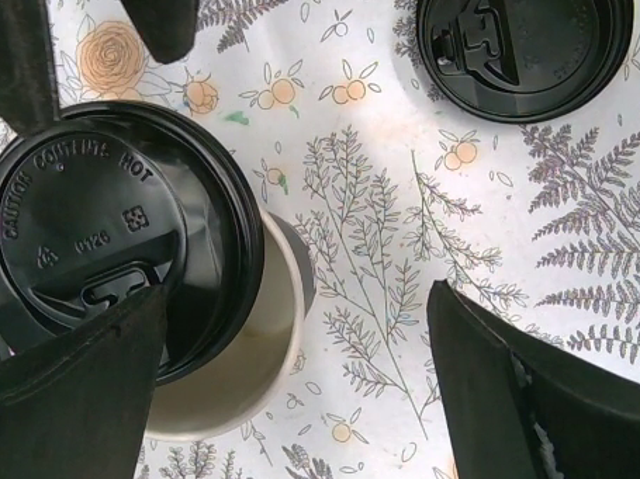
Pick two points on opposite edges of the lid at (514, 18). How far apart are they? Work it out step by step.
Real size: about 9.0 cm
Edge pixels: (417, 18), (632, 18)
Apparent size = 632 - 417 = 215 px
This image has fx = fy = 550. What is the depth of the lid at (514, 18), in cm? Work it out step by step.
Depth = focal length * real size / apparent size = 550 * 9.0 / 215 = 23.0 cm
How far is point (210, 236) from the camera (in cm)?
15.7
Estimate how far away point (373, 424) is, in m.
0.270
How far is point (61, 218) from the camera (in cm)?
15.8
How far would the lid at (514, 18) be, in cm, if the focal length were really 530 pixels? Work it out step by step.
Depth = focal length * real size / apparent size = 530 * 9.0 / 215 = 22.2 cm
